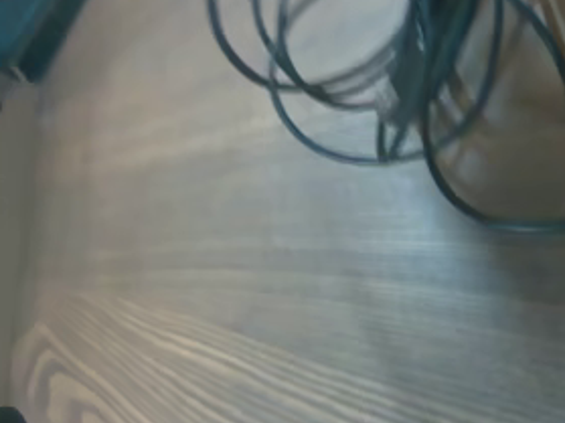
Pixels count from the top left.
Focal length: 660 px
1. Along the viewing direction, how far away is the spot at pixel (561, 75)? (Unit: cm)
From where the picture was taken, the spot at pixel (561, 75) is about 23.1 cm away.
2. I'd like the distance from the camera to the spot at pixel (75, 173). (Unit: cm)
The camera sees the spot at pixel (75, 173) at a depth of 76.9 cm.
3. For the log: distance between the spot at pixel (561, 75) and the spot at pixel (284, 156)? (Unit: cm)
The real-world distance between the spot at pixel (561, 75) and the spot at pixel (284, 156) is approximately 18.9 cm.
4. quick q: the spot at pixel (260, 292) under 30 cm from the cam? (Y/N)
N
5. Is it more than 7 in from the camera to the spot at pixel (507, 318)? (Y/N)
Y
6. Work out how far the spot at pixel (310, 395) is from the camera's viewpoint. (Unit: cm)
The spot at pixel (310, 395) lies at roughly 34.4 cm from the camera.
